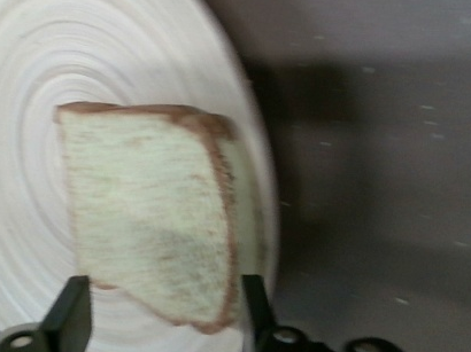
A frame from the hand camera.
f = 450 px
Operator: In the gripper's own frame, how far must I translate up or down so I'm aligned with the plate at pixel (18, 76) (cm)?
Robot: up 8.3 centimetres
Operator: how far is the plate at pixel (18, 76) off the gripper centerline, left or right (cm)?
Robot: left 10.8 centimetres
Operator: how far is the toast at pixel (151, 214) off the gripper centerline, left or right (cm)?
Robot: left 1.0 centimetres
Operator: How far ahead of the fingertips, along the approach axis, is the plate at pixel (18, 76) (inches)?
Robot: 6.1 inches
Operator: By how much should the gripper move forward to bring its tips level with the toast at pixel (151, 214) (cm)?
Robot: 6.5 centimetres
